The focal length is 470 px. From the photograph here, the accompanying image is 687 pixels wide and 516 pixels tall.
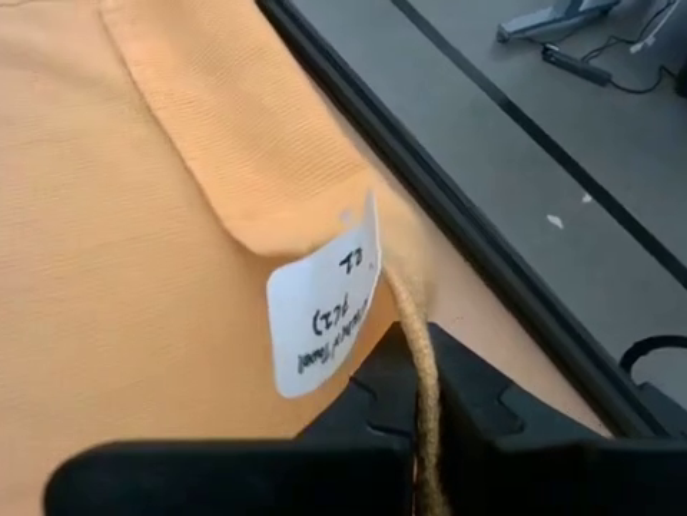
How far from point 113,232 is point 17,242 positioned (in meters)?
0.046

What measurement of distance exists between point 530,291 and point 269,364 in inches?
5.81

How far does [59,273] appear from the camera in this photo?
0.247 metres

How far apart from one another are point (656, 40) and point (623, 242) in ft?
4.216

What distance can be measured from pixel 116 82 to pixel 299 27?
13.1 cm

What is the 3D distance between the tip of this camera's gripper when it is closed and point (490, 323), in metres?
0.170

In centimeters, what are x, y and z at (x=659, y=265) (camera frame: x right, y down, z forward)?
(105.5, 2.6, 147.7)

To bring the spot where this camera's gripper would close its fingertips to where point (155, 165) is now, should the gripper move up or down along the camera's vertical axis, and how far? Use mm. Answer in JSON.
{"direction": "up", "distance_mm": 75}

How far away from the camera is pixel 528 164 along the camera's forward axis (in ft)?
5.387

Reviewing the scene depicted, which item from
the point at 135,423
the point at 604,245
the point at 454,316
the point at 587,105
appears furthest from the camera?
the point at 587,105

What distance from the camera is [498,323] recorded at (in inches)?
10.37

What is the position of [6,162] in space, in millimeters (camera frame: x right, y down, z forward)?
(-190, -54, 275)

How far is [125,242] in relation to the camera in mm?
260

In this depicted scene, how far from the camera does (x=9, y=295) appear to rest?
0.238 metres

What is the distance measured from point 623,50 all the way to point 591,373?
2.422 metres

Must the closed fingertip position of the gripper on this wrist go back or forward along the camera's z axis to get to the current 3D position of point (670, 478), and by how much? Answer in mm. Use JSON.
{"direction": "back", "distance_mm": 74}

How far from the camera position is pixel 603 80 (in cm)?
193.6

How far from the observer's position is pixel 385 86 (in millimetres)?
1746

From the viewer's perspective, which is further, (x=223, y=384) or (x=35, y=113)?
(x=35, y=113)

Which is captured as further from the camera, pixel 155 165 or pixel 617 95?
pixel 617 95

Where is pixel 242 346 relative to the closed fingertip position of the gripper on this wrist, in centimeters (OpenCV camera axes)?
(-6.9, 2.5, 13.2)

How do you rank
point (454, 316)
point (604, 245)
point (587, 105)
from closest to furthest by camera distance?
1. point (454, 316)
2. point (604, 245)
3. point (587, 105)

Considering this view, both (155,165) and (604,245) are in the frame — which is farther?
(604,245)

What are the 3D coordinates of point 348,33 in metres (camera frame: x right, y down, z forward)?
(0.023, -0.899, 1.872)

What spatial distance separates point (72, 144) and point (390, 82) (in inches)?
64.12

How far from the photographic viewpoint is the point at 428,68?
183.6 centimetres

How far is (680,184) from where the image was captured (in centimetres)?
169.1
